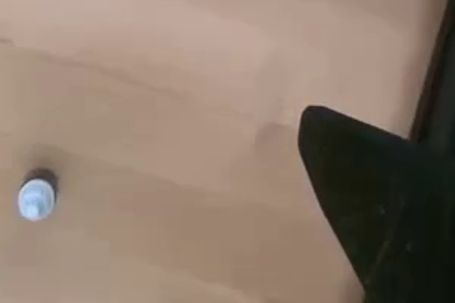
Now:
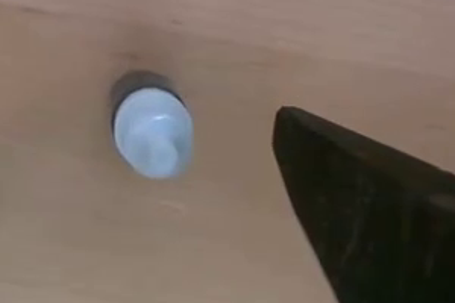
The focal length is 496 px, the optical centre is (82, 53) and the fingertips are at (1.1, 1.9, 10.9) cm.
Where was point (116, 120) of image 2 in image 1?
[24, 193]
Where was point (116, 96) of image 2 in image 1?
[27, 180]
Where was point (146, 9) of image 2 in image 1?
[48, 137]
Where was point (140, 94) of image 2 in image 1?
[33, 181]
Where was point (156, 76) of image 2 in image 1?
[48, 172]
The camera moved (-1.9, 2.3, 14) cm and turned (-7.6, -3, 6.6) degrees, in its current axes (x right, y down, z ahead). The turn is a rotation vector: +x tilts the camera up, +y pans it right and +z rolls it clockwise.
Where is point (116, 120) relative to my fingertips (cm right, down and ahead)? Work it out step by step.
In image 1: (24, 193)
Lens distortion: small
With the camera's turn undone = (24, 193) rotated by (7.6, 3, -6.6) degrees = (64, 128)
Disparity in x = 64 - 116 = -52 px
Pixels from centre = 64 - 82 = -18 px
Depth = (focal length * move right - pixels from centre * move ahead) / disparity = (496 * (-1.9) - (-18) * 14) / (-52) = (-942.4 - (-252)) / (-52) = -690.4 / (-52) = 13.3 cm
Right of the camera = (x - centre x) * depth / focal length = (116 - 82) * 13.3 / 496 = 0.9 cm
Down from the camera = (y - centre y) * depth / focal length = (120 - 53) * 13.3 / 496 = 1.8 cm
Offset = (right, down, depth) - fingertips = (0.9, 1.8, 13.3) - (1.1, 1.9, 10.9) = (-0.2, -0.1, 2.4) cm
Between the fingers? no
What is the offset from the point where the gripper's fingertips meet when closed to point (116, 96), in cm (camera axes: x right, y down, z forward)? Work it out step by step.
In image 1: (27, 180)
Lens distortion: small
With the camera's turn undone = (27, 180) rotated by (7.6, 3, -6.6) degrees = (65, 115)
Disparity in x = 65 - 116 = -51 px
Pixels from centre = 65 - 82 = -17 px
Depth = (focal length * move right - pixels from centre * move ahead) / disparity = (496 * (-1.9) - (-17) * 14) / (-51) = (-942.4 - (-238)) / (-51) = -704.4 / (-51) = 13.8 cm
Right of the camera = (x - centre x) * depth / focal length = (116 - 82) * 13.8 / 496 = 0.9 cm
Down from the camera = (y - centre y) * depth / focal length = (96 - 53) * 13.8 / 496 = 1.2 cm
Offset = (right, down, depth) - fingertips = (0.9, 1.2, 13.8) - (1.1, 1.9, 10.9) = (-0.2, -0.7, 2.9) cm
Between the fingers? no
